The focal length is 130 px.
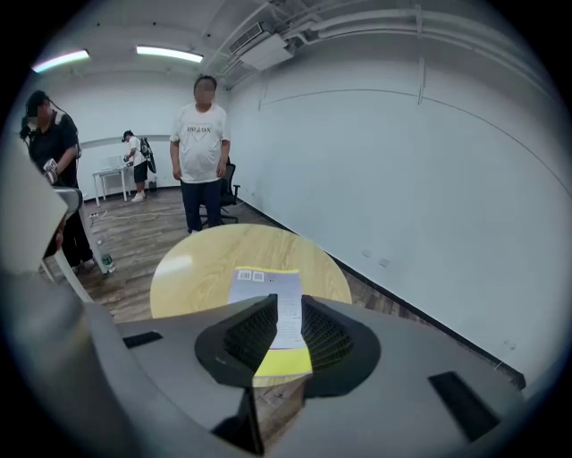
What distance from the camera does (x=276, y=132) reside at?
76.18 inches

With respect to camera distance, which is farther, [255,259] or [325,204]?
[325,204]

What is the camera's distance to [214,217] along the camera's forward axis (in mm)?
1457

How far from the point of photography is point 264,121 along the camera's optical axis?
2.05 metres

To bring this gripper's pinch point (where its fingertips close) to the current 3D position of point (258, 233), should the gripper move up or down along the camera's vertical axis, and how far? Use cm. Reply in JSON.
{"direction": "up", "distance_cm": 4.3}

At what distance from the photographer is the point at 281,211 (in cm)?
221.7

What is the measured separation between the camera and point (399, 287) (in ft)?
3.98

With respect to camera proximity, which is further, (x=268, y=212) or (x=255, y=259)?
(x=268, y=212)

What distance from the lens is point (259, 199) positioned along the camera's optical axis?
8.344ft

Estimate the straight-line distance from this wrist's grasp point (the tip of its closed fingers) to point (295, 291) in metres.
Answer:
0.26

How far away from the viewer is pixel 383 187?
1.17 metres

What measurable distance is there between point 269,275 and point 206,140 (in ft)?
4.17

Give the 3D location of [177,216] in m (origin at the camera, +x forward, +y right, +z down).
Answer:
(1.891, -1.870, -0.234)

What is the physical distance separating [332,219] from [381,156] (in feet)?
2.90

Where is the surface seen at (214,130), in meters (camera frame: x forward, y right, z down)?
(0.961, -0.664, -0.904)

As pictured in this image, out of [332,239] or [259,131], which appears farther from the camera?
[259,131]

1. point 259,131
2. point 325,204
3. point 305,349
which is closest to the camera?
point 305,349

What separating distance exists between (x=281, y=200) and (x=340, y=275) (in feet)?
6.06

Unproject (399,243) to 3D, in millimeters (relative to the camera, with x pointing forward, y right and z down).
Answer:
(1164, 1128, 132)

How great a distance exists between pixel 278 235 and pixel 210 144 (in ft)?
3.57

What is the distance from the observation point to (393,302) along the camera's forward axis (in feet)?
4.16

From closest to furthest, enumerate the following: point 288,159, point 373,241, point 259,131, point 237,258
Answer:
point 237,258 → point 373,241 → point 288,159 → point 259,131

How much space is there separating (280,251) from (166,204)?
3038 millimetres

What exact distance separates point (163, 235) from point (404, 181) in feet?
9.31

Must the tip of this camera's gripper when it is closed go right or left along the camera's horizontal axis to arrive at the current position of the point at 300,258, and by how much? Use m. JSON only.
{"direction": "right", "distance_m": 0.051}

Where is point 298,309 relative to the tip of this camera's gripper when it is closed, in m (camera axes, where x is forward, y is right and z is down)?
(0.183, 0.030, 0.131)

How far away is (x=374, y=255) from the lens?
1360 millimetres
